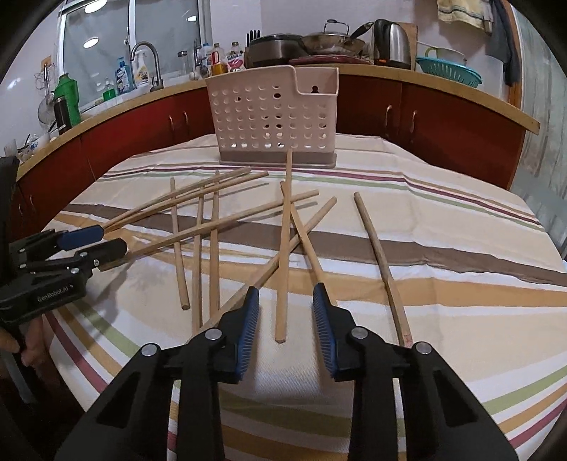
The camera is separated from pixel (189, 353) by 2.5in.
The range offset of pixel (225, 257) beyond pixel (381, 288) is 1.3in.
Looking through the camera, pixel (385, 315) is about 5.0in away.
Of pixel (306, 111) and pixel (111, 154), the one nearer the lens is pixel (306, 111).
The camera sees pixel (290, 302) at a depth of 5.5in.
